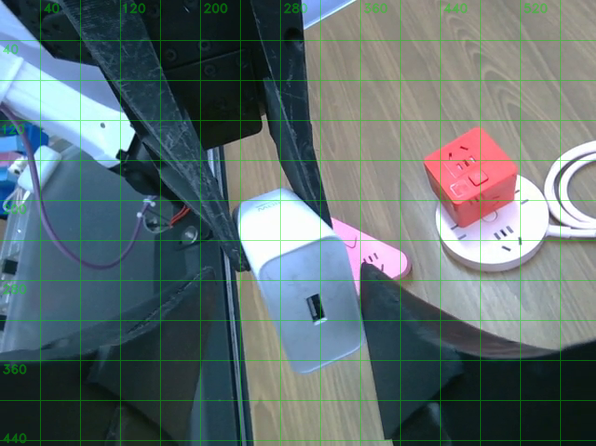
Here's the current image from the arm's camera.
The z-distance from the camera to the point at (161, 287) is 0.550 metres.
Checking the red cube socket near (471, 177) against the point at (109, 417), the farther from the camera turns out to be the red cube socket near (471, 177).
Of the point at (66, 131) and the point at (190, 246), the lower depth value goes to the point at (66, 131).
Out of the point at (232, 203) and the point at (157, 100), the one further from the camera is the point at (232, 203).
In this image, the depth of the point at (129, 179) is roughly 0.487 metres.
